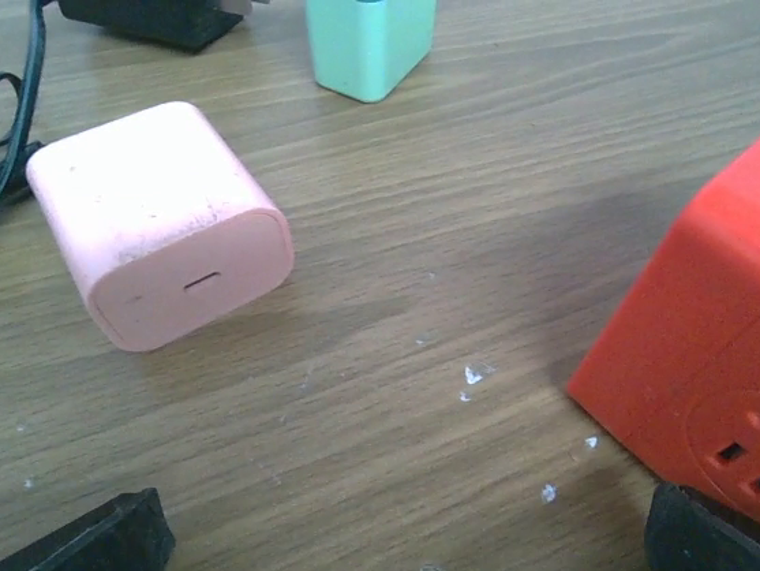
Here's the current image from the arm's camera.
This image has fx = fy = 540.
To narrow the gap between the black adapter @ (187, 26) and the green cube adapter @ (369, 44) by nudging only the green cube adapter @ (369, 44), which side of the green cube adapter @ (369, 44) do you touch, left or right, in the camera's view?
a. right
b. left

a.

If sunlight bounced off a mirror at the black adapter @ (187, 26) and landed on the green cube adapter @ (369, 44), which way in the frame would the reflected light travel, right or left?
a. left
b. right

b.

